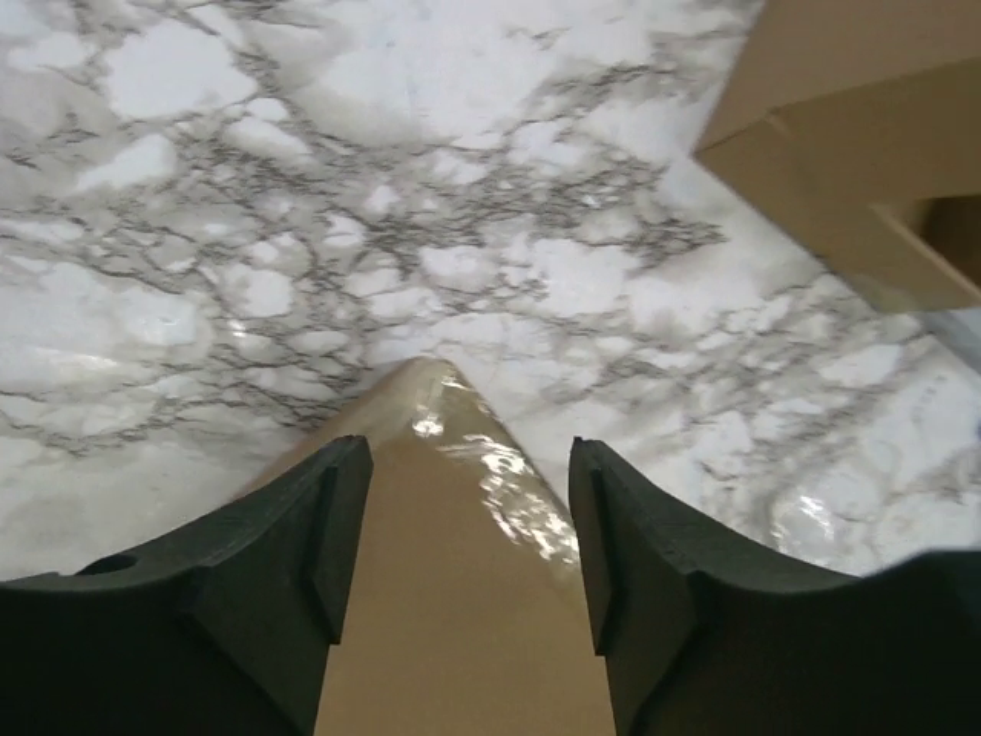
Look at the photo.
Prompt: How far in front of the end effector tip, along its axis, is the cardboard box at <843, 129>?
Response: 17.9 cm in the pointing direction.

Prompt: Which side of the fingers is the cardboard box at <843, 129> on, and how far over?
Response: Close to 16.6 cm to the right.

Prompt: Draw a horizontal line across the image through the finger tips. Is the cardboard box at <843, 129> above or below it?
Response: In the image, the cardboard box at <843, 129> is above the finger tips.

